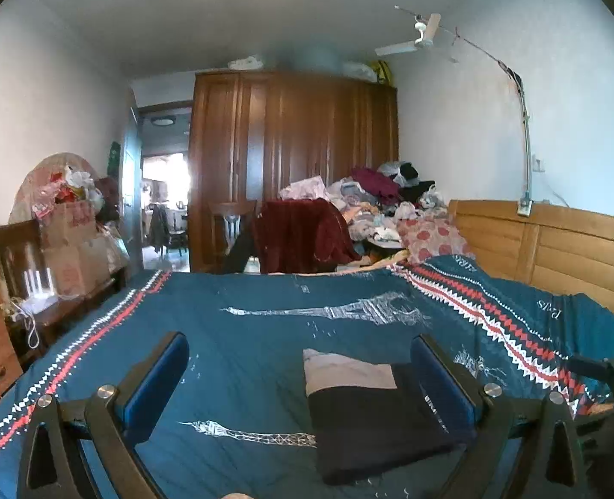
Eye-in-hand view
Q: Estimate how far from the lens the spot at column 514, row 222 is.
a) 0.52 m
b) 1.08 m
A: b
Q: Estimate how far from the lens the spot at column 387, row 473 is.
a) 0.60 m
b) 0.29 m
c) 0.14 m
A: b
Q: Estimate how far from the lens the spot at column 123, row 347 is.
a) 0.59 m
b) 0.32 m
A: a
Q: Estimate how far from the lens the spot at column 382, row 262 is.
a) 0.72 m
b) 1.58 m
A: b
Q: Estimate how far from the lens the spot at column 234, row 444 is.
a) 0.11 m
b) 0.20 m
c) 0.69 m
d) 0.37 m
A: d
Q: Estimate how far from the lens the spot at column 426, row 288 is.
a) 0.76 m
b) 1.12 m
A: b
